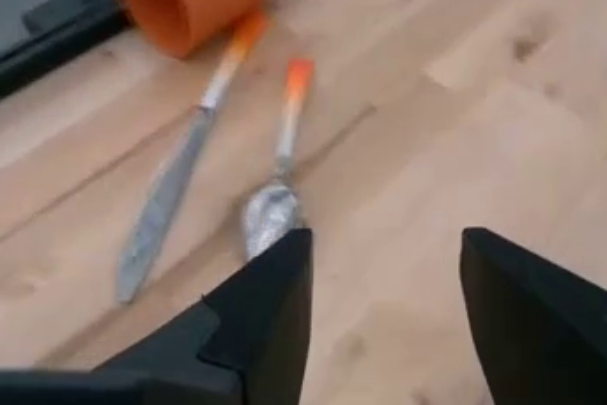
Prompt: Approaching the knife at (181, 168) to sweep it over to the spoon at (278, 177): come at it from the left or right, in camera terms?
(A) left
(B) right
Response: A

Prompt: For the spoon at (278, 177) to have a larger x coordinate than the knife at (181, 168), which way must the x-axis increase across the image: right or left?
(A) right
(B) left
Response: A

